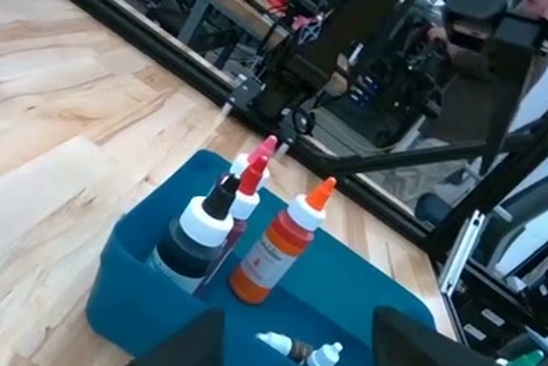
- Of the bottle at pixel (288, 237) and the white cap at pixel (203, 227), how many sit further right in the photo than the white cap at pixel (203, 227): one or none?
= one
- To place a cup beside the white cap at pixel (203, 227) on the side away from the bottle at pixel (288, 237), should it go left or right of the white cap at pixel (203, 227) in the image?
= left
